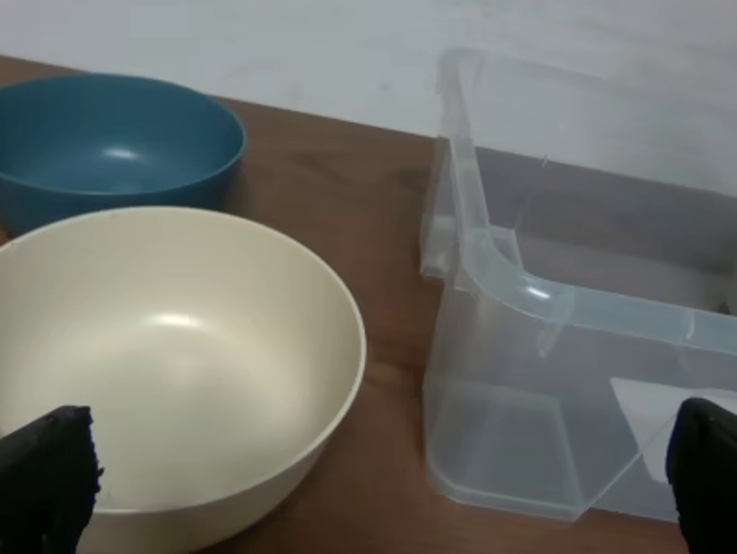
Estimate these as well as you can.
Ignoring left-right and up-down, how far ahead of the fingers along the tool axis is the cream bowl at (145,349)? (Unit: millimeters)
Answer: 175
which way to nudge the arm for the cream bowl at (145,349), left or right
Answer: left
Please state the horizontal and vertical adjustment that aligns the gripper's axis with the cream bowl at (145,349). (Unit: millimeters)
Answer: left by 114, down by 121
